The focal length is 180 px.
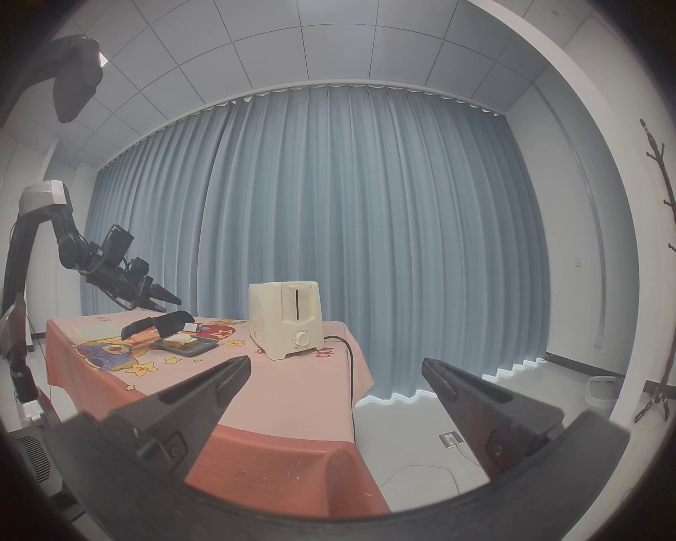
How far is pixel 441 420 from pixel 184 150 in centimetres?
317.3

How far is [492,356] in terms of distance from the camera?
1.196 metres

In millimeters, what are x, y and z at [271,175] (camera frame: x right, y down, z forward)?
(-516, -741, 1295)

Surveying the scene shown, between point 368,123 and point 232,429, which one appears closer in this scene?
point 232,429

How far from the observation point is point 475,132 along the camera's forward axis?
1.287m

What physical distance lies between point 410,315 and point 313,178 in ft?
3.995

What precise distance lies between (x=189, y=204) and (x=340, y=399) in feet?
6.003

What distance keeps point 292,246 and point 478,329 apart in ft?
5.121

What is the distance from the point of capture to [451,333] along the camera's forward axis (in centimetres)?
120.8

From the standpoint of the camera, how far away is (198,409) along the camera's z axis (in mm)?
53

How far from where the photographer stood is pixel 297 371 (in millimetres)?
302

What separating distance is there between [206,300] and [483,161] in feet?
8.659

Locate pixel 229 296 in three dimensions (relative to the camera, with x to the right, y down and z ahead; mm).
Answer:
(-804, 187, 1247)

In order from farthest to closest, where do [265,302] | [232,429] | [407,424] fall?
[407,424] > [265,302] > [232,429]

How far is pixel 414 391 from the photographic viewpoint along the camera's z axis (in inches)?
47.24

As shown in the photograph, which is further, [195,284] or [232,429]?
[195,284]

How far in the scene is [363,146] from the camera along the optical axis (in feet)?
4.258

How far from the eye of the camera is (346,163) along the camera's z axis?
1.291 metres

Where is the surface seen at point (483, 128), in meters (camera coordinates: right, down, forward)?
(1.519, -1.489, 1.288)

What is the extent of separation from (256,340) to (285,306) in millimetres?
151

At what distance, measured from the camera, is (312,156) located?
1305mm

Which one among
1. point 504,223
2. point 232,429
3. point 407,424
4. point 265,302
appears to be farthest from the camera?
point 504,223
